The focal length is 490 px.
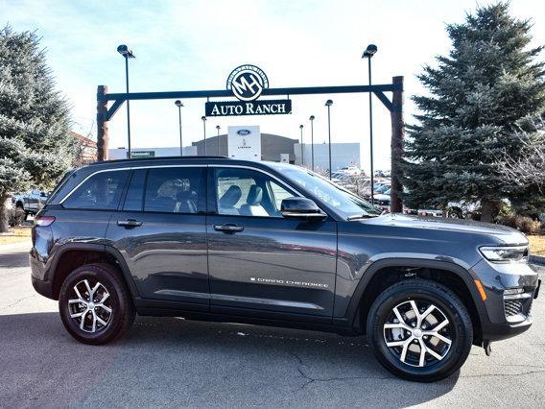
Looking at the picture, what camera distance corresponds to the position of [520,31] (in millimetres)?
14702

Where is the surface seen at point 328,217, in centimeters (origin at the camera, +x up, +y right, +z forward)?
(-11, 49, 432)

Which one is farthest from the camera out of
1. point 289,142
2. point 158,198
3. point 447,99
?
point 289,142

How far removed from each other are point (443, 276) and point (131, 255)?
296cm

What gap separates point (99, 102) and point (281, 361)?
37.3ft

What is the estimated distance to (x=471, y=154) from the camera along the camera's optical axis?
552 inches

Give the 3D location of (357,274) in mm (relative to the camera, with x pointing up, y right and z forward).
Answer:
(-591, 720, 4168)

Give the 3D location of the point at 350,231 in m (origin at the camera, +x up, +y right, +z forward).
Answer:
(-0.24, 0.67, 4.23)

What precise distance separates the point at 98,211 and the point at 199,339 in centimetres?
173

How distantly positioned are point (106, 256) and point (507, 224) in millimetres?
15153

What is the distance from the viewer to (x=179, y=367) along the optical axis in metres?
4.41

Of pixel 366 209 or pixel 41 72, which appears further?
pixel 41 72

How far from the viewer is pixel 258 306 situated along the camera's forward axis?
4451 millimetres

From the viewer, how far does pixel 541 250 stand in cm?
1207

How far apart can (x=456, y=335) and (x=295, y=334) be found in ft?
6.25

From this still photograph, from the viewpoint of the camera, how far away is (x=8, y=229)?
667 inches

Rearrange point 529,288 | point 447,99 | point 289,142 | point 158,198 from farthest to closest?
point 289,142
point 447,99
point 158,198
point 529,288

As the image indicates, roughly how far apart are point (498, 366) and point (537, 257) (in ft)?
25.0

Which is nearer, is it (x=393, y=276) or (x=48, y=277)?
(x=393, y=276)

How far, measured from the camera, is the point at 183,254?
4675mm

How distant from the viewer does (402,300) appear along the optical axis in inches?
162

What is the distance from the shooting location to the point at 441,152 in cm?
1438

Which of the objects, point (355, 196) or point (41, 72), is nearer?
point (355, 196)
